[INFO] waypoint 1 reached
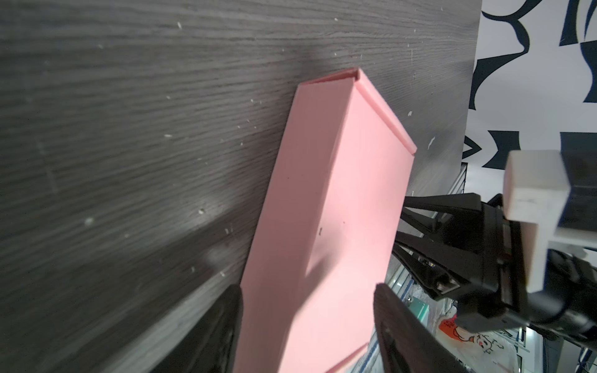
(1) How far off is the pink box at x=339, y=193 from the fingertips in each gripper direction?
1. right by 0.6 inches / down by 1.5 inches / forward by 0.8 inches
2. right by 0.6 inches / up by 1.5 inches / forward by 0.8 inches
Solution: 2
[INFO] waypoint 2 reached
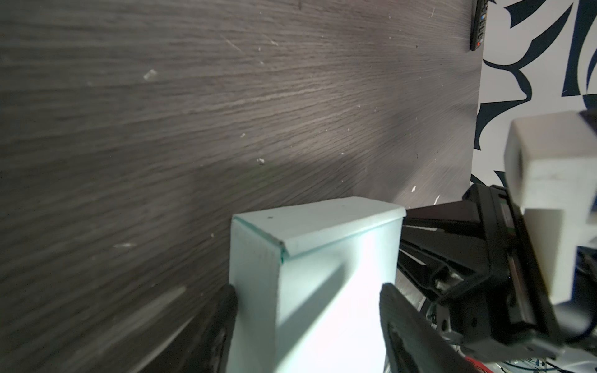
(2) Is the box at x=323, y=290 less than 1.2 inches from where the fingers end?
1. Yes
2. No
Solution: 1
